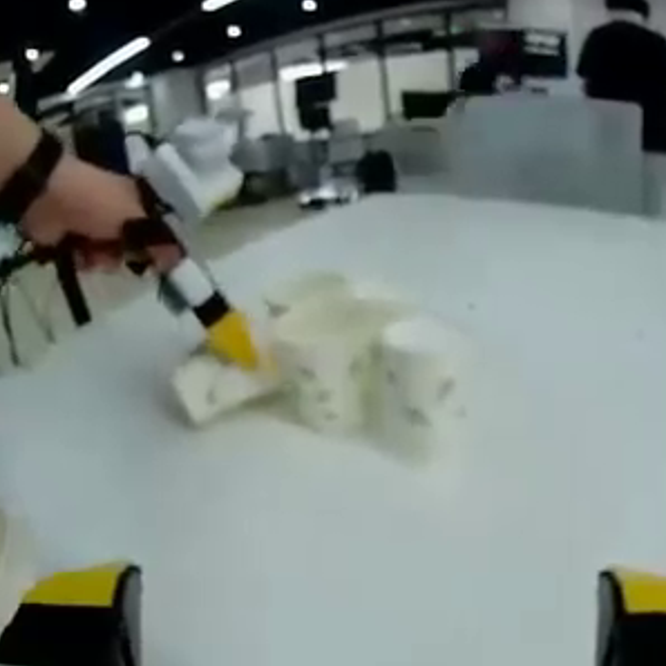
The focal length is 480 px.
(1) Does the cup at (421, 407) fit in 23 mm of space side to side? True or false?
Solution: false
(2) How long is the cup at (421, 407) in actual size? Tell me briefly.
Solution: Estimated 95 mm.
